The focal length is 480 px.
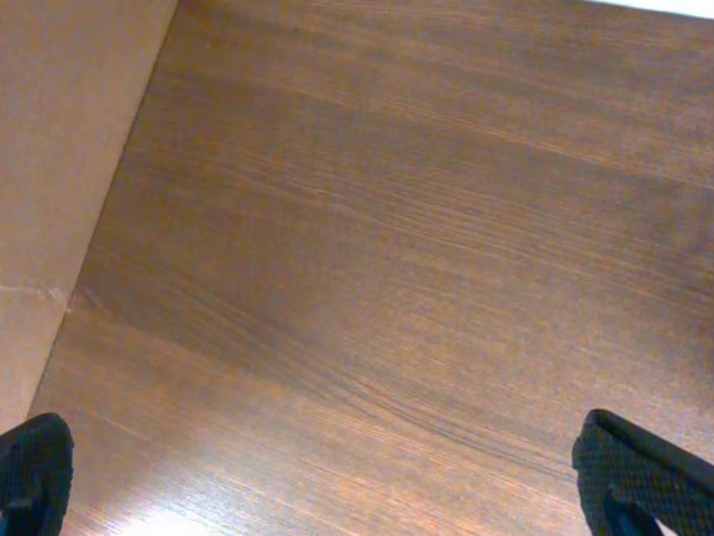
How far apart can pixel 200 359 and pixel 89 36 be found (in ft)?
1.041

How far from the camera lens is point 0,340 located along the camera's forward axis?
0.442 metres

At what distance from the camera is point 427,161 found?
0.454 meters

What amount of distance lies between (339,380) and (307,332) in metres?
0.053

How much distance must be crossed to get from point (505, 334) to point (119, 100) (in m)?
0.442

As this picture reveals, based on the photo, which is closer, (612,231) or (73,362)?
(612,231)

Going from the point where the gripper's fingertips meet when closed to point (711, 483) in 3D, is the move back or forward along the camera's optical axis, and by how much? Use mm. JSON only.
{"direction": "back", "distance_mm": 25}

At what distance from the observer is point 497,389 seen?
415mm

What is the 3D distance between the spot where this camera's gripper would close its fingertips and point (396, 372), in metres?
0.345

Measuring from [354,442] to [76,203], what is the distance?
359mm

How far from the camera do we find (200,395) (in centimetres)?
46.3

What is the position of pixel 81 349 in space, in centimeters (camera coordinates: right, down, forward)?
(-28.8, 8.5, 49.4)

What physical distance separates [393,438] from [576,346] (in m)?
0.174

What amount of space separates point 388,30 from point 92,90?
294mm

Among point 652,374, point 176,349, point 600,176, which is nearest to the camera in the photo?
point 652,374

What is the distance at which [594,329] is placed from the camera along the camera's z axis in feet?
1.337

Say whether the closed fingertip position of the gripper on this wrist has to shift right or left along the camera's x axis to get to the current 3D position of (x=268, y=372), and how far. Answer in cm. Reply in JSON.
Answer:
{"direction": "left", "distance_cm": 8.0}

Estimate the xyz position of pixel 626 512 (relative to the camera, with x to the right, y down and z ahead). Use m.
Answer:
(0.048, 0.044, 0.087)

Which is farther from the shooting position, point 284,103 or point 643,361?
point 284,103

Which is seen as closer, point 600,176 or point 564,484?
point 564,484

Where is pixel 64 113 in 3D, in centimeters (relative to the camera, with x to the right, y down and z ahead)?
(-26.8, -14.1, 43.2)

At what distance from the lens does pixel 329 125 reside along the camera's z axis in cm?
47.7

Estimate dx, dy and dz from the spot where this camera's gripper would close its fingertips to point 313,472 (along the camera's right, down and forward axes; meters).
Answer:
(-0.036, 0.151, 0.338)

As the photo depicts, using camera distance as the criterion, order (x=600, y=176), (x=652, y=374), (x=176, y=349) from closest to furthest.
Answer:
(x=652, y=374) < (x=600, y=176) < (x=176, y=349)

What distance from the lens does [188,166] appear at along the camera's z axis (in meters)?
0.499

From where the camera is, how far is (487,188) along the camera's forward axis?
0.441 meters

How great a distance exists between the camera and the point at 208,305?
18.65 inches
